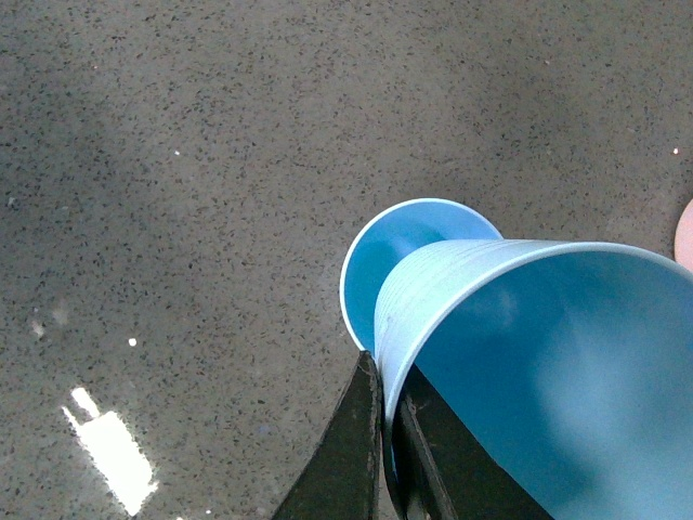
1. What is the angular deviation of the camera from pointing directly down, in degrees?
9
